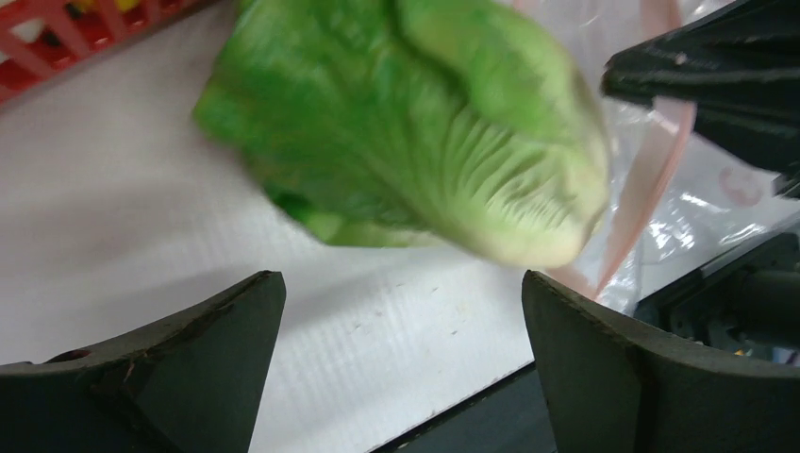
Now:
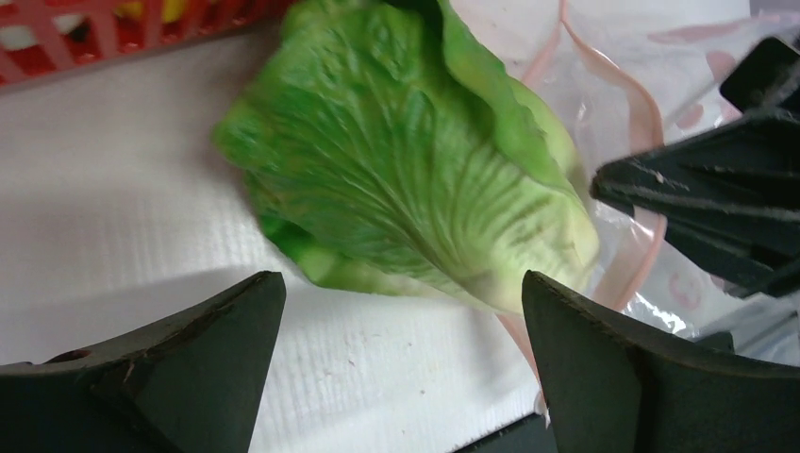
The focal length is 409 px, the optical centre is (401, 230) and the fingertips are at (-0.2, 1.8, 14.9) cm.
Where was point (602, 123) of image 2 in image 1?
[610, 15]
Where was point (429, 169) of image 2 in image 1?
[409, 136]
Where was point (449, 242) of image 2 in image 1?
[440, 204]
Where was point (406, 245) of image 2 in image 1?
[401, 207]
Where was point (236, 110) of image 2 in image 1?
[208, 94]
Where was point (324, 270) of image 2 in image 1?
[332, 229]
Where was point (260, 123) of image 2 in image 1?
[234, 104]
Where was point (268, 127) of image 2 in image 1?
[242, 108]
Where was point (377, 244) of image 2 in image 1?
[374, 208]
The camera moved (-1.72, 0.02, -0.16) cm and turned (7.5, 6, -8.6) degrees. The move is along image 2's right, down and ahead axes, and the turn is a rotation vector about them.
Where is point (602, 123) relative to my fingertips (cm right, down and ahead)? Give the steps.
Match in image 1: (610, 15)
Lens distortion: too large to triangulate
Depth by eye ≈ 31.7 cm
Right of the camera ≈ 15.9 cm
Down from the camera ≈ -8.5 cm
From the fingertips = (right, down, depth) - fingertips = (15.9, -8.5, 31.7) - (-0.2, 1.8, 14.9) = (16.1, -10.3, 16.8) cm
Would the fingertips close on that exact spot? no
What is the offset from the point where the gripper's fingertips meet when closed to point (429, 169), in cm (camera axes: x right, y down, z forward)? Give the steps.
Match in image 1: (409, 136)
Lens distortion: small
With the camera's turn undone = (409, 136) rotated by (-7.5, -6, 8.6) degrees = (376, 190)
Disparity in x = 376 - 429 = -53 px
Pixels from centre = 376 - 401 = -25 px
Depth = (focal length · move right - pixels from centre · move ahead) / disparity = (409 · (-1.72) - (-25) · (-0.16)) / (-53) = (-703.48 - 4) / (-53) = -707.48 / (-53) = 13.3 cm
Right of the camera = (x - centre x) · depth / focal length = (429 - 401) · 13.3 / 409 = 0.9 cm
Down from the camera = (y - centre y) · depth / focal length = (169 - 230) · 13.3 / 409 = -2.0 cm
From the fingertips = (right, down, depth) - fingertips = (0.9, -2.0, 13.3) - (-0.2, 1.8, 14.9) = (1.1, -3.8, -1.6) cm
Would the fingertips close on that exact spot? no
